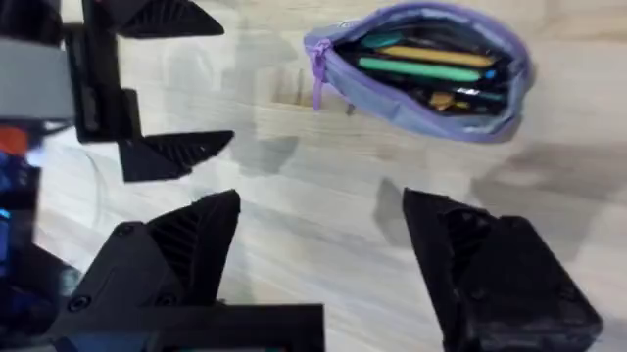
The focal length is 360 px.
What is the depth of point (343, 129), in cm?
41.7
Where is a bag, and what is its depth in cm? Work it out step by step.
Location: (375, 97)
Edges: (305, 39), (527, 89)
Size in pixels = sqrt((527 - 305)^2 + (89 - 39)^2) = 228 px
Real size ≈ 20.3 cm
Distance from the camera = focal length * real size / size in pixels = 360 * 20.3 / 228 = 32.1 cm
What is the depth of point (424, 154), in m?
0.374
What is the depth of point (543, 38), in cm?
32.6
